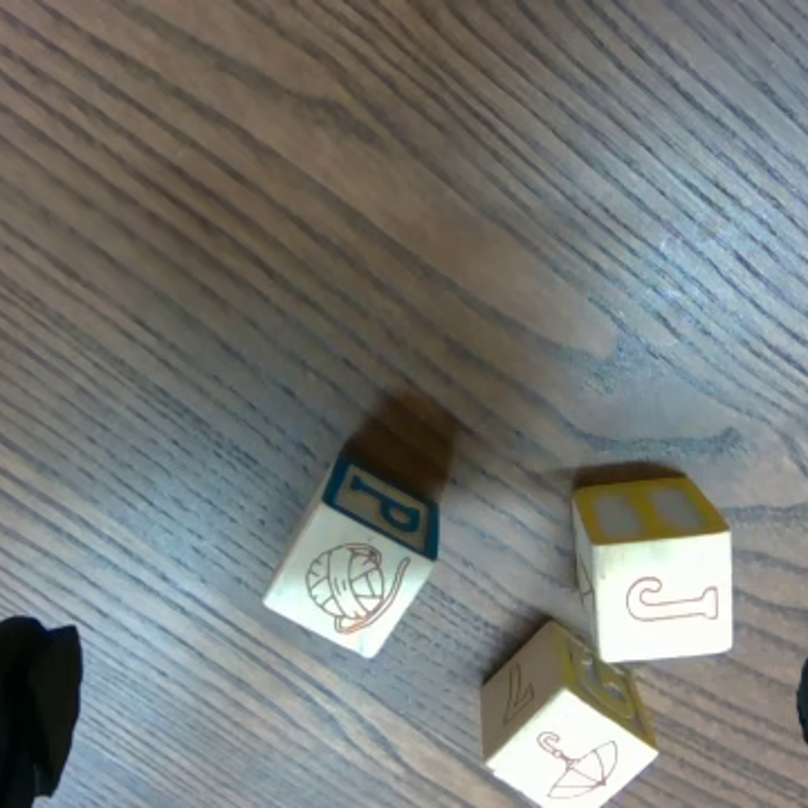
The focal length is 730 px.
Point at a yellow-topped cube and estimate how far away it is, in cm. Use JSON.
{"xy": [656, 571], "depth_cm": 15.8}
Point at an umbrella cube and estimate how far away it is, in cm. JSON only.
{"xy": [564, 719], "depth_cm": 17.2}
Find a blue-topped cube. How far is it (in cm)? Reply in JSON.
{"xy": [353, 559], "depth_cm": 16.2}
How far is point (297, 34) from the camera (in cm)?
15.9
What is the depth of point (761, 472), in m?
0.182
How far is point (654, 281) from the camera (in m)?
0.169
